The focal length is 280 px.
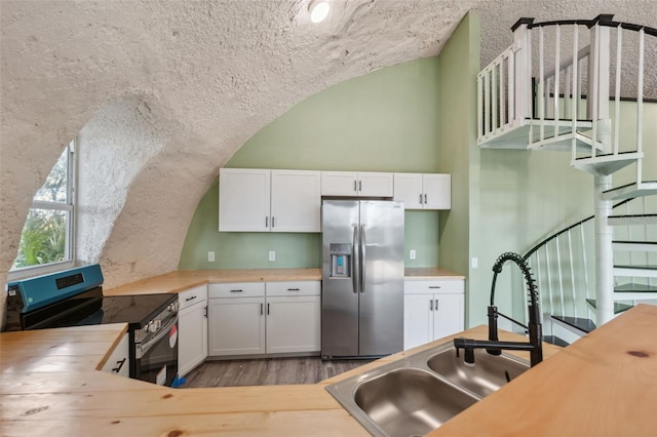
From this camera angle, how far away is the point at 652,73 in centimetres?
371

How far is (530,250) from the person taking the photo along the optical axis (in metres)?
3.37

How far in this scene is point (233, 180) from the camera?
3.15 metres

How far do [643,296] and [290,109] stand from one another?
155 inches

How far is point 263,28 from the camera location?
6.48ft

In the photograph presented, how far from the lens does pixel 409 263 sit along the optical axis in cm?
360

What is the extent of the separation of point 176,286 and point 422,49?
3.84 m

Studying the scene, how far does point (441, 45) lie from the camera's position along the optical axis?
3.48 metres

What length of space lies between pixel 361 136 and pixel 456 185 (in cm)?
130

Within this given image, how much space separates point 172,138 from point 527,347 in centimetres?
257

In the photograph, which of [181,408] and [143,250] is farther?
[143,250]

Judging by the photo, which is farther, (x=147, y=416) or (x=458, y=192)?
(x=458, y=192)

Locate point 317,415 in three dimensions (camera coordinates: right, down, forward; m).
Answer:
(-0.03, 0.54, 0.76)

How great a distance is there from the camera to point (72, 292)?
1802 millimetres

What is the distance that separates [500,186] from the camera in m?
3.52

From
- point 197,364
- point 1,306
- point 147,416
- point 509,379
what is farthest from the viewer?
point 197,364

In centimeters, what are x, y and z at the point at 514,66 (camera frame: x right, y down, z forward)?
(167, -137, 251)

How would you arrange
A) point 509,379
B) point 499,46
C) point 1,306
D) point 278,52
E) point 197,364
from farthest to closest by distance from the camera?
1. point 499,46
2. point 197,364
3. point 278,52
4. point 1,306
5. point 509,379

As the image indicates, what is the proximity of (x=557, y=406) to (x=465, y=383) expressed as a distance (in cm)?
90

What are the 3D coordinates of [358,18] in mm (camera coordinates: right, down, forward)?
(285, -1878, 2625)

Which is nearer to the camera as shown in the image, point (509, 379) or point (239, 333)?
point (509, 379)

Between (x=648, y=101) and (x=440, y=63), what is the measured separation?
8.80ft

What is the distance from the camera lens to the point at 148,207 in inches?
101
